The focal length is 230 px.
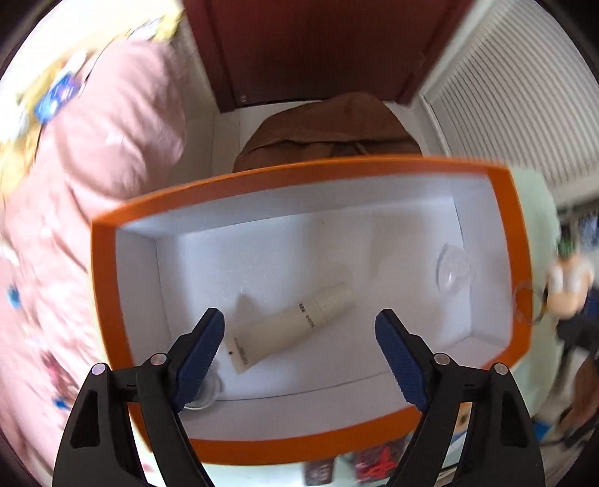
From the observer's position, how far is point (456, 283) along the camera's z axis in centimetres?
15.0

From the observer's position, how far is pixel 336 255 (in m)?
0.149

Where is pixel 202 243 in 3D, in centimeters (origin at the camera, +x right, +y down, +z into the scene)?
(-6.4, -0.5, 14.5)

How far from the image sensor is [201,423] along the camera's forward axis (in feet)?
0.350

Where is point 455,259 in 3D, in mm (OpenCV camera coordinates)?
(125, 7, 151)

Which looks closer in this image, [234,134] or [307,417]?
[307,417]

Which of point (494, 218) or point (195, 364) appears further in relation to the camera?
point (494, 218)

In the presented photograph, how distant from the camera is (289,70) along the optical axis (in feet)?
1.963

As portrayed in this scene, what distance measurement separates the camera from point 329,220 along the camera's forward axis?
15.0 cm

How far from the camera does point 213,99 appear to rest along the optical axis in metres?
0.668

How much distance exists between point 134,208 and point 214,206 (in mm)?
43

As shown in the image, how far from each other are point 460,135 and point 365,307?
2.627 feet

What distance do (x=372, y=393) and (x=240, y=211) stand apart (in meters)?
0.142

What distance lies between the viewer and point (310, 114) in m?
0.554

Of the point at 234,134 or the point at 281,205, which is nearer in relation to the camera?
the point at 281,205

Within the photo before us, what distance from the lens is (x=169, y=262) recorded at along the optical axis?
142mm

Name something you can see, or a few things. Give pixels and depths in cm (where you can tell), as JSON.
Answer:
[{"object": "small round jar", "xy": [204, 393], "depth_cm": 12.3}, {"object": "clear round lid", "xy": [453, 268]}, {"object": "orange box", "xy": [112, 285], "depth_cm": 9.0}, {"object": "cream tube", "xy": [296, 322], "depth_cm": 13.8}]

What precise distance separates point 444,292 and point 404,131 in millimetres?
531
